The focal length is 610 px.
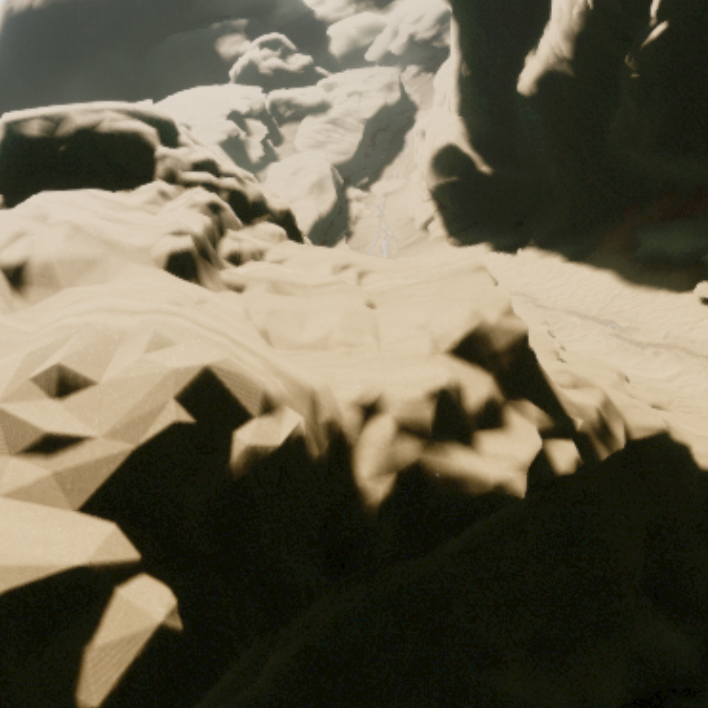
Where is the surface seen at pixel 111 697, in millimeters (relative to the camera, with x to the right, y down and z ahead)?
(-1409, 1939, 3624)

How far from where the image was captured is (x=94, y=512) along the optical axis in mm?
4241

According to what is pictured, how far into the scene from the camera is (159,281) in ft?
23.9

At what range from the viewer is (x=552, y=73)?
2455 centimetres

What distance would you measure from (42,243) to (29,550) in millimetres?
4360

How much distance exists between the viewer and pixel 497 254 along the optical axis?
104ft

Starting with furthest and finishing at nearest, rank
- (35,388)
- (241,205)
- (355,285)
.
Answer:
(241,205) > (355,285) > (35,388)

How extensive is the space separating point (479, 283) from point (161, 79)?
67.1 metres

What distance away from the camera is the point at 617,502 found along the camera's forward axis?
9866mm

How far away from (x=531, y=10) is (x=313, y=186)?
18.7 meters

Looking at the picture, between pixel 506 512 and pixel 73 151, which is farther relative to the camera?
pixel 73 151

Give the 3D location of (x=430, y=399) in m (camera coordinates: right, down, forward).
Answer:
(0.81, 0.46, 7.18)

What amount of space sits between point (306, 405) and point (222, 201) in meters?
5.69

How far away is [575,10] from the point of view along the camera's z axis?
20.8 meters

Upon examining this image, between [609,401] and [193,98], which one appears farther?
[193,98]

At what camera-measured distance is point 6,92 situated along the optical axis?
67.0 metres

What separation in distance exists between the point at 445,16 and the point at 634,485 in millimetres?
64221

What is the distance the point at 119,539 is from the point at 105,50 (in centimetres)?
7441

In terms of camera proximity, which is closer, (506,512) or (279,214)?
(506,512)

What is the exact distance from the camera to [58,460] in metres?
4.30

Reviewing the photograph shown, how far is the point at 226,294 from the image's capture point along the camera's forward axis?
8390 millimetres

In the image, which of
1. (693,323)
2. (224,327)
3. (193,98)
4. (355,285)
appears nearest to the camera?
(224,327)

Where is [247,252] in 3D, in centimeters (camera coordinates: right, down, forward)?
(-180, -171, 987)
